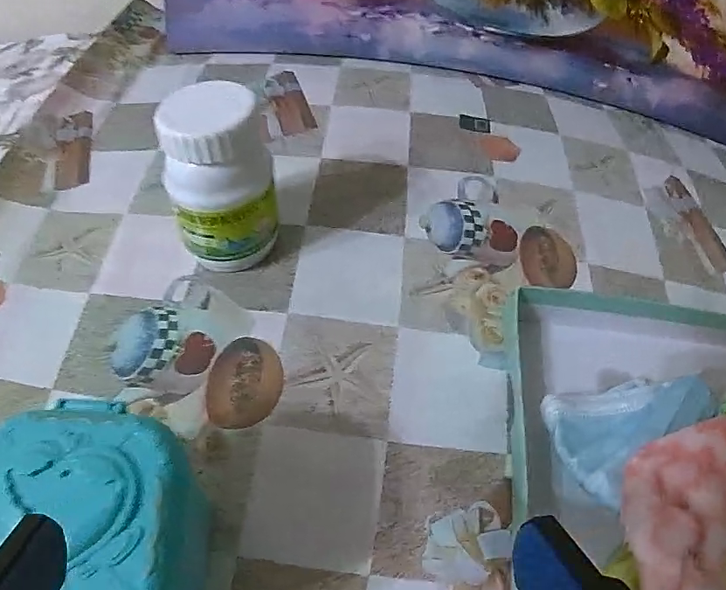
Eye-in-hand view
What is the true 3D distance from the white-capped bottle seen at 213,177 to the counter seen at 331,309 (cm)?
9.9

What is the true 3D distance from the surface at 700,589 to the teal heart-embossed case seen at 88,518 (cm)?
21.1

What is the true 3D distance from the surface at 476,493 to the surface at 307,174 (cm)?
23.3

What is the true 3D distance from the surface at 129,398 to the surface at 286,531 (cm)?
11.0

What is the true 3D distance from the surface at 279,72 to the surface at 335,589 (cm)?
40.3

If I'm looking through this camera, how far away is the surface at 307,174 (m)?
0.362

